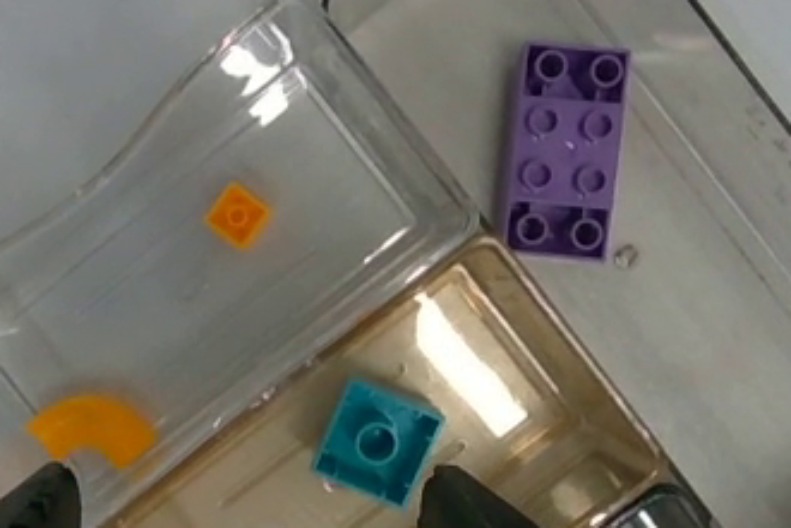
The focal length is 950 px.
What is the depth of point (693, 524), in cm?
25.4
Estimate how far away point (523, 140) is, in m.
0.280
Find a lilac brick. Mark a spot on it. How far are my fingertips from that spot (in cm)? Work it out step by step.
Where the fingertips would meet: at (248, 488), depth ≈ 14.9 cm
Lilac brick: at (571, 87), depth ≈ 28.5 cm
Ahead = object depth − fingertip depth = 28.5 − 14.9 = 13.6 cm
Right of the fingertips ≈ 9.6 cm
Down from the fingertips ≈ -10.0 cm
Straight-line distance = √(ahead² + right² + down²) = √(13.6² + 9.6² + (-10.0)²) = 19.4 cm
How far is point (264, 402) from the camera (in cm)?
27.1
